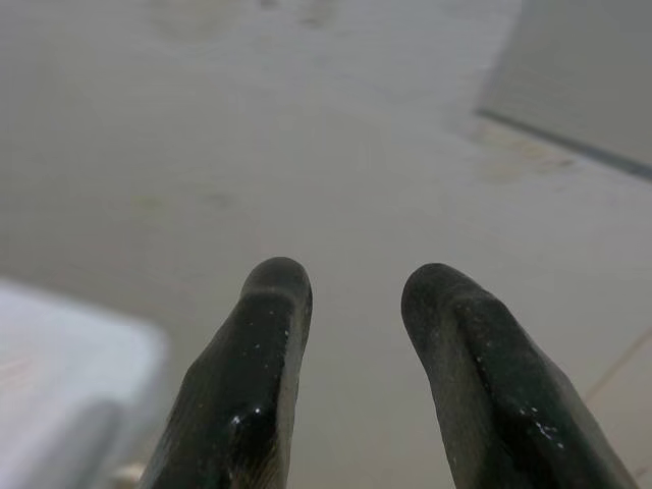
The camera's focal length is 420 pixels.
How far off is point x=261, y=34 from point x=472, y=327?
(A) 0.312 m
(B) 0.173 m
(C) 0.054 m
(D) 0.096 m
A

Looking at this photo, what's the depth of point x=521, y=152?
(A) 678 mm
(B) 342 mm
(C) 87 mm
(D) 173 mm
B

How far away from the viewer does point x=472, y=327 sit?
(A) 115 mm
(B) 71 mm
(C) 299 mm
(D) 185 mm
B

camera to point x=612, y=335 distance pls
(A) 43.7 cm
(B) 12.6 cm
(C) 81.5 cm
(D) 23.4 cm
A

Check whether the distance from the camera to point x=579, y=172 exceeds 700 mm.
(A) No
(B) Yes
A

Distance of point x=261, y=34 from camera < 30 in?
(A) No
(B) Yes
B

